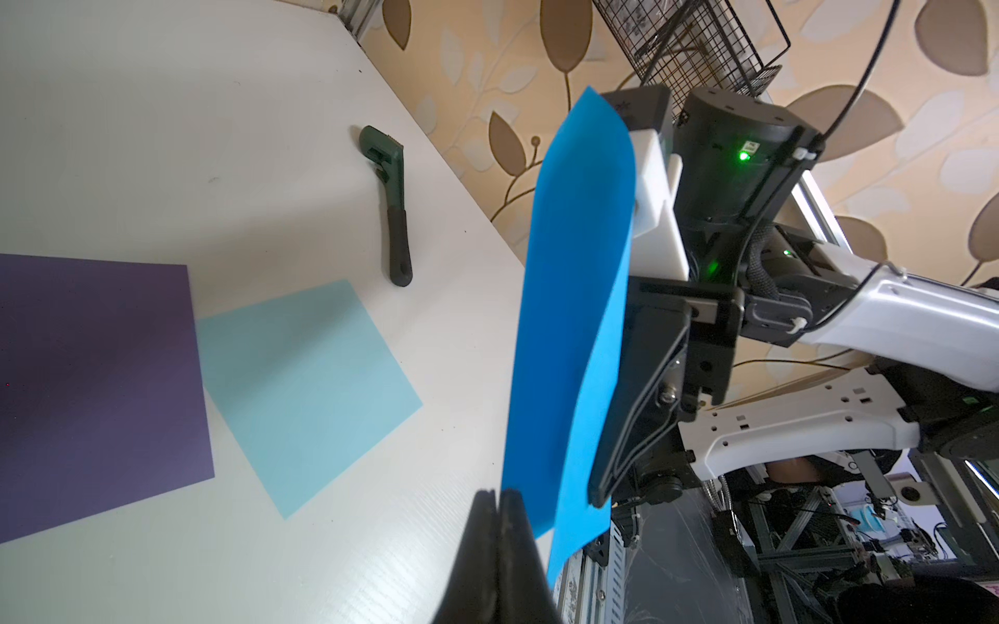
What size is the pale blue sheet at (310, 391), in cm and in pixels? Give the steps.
Real span ~ 14.4 cm
Edge pixels: (257, 303), (353, 462)
Apparent span = sqrt((353 - 257)**2 + (462 - 303)**2) = 186 px
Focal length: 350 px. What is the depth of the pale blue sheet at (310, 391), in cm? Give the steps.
Depth = focal length * real span / apparent span = 350 * 14.4 / 186 = 27.1 cm
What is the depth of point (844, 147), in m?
0.507
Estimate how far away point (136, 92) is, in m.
0.287
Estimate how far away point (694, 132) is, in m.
0.212
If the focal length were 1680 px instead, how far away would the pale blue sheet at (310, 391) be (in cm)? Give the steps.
Depth = focal length * real span / apparent span = 1680 * 14.4 / 186 = 130.1 cm
